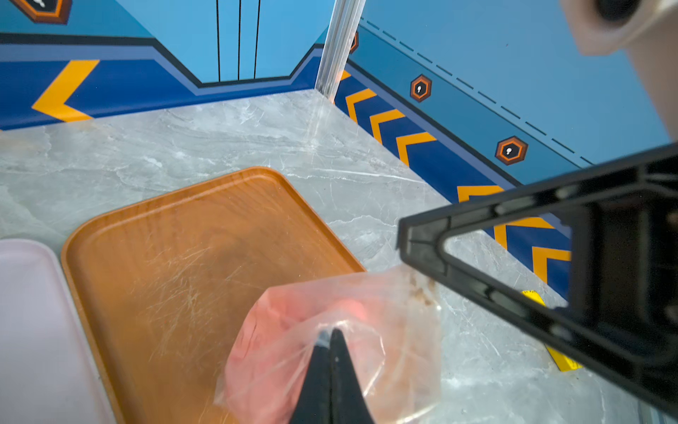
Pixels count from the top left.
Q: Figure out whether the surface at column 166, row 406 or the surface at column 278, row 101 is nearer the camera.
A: surface at column 166, row 406
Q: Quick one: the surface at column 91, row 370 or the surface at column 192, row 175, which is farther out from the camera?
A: surface at column 192, row 175
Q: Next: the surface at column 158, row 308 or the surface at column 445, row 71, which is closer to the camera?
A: surface at column 158, row 308
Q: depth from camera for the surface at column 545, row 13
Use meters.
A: 0.333
